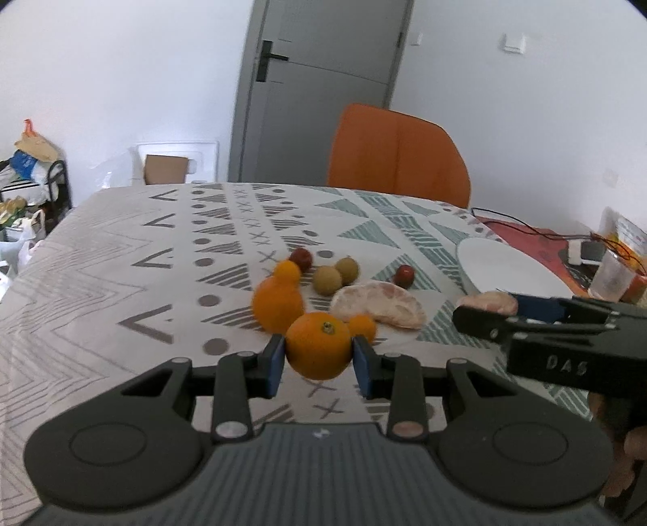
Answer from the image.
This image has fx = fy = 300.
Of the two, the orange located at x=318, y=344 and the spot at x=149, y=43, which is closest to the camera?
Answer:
Should be the orange located at x=318, y=344.
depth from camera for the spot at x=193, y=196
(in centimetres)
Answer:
The depth is 39.0 cm.
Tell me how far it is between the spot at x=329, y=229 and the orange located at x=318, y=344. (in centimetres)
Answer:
That's roughly 25.2 cm.
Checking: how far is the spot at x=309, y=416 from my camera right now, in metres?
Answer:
That's 0.172 m.
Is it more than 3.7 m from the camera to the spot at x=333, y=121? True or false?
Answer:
False
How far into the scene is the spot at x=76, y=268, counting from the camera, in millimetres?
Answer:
It's 222 mm away.
